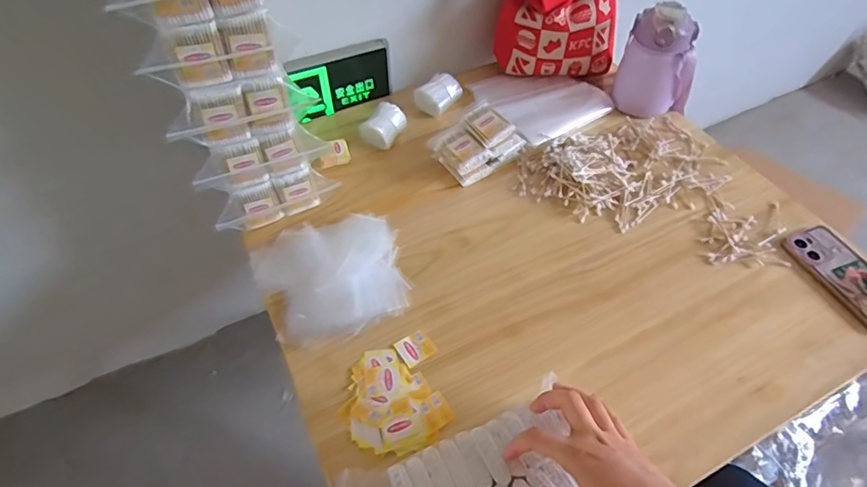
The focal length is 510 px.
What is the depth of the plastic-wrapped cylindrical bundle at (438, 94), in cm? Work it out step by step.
Edges: (418, 109), (455, 78)
Actual span ≈ 8.6 cm
Apparent span = sqrt((455 - 418)^2 + (109 - 78)^2) = 48 px
Distance = focal length * actual span / apparent span = 510 * 8.6 / 48 = 91.4 cm
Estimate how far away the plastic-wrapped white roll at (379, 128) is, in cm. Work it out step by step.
Edges: (399, 108), (367, 144)
Actual span ≈ 8.3 cm
Apparent span = sqrt((399 - 367)^2 + (144 - 108)^2) = 48 px
Distance = focal length * actual span / apparent span = 510 * 8.3 / 48 = 88.2 cm
